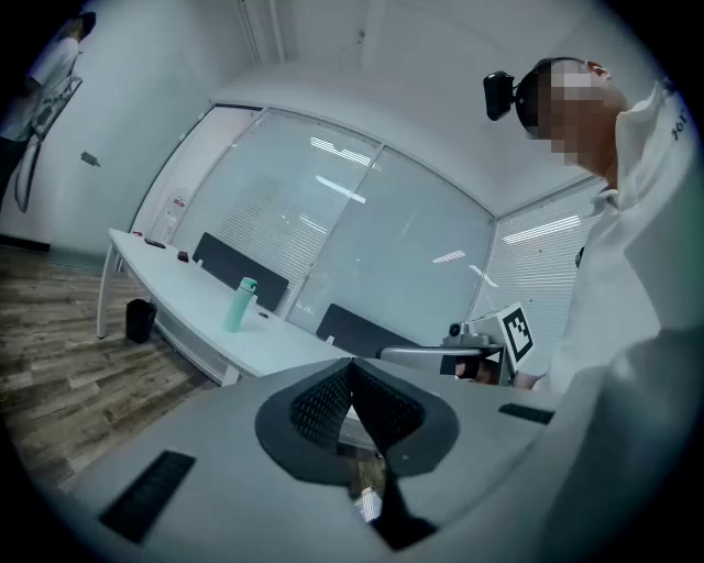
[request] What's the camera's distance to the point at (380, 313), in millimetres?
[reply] around 1130 millimetres
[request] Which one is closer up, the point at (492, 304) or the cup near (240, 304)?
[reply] the cup near (240, 304)
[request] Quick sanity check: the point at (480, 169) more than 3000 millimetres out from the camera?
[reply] no
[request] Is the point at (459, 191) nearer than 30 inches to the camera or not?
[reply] no
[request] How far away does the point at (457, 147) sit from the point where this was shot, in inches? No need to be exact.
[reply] around 49 inches
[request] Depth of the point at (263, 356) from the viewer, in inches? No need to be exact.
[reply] around 22 inches
